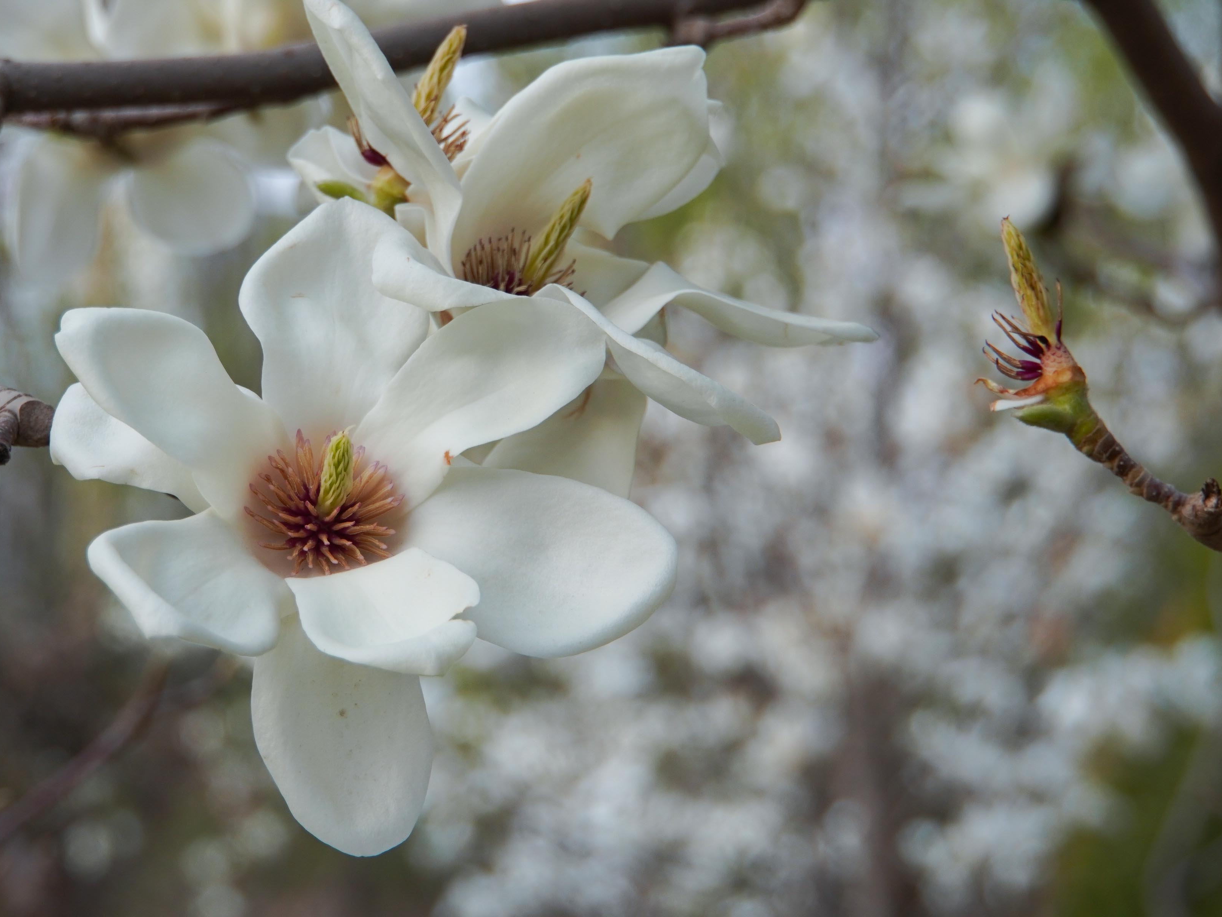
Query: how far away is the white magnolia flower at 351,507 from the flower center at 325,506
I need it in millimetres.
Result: About 9 millimetres.
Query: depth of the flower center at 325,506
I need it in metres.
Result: About 0.326 metres.
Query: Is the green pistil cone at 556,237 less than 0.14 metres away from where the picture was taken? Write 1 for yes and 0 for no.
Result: 0
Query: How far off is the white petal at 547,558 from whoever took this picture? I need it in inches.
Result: About 12.2 inches.
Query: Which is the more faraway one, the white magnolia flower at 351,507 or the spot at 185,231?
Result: The spot at 185,231.
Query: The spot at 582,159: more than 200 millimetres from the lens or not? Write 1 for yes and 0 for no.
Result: 1
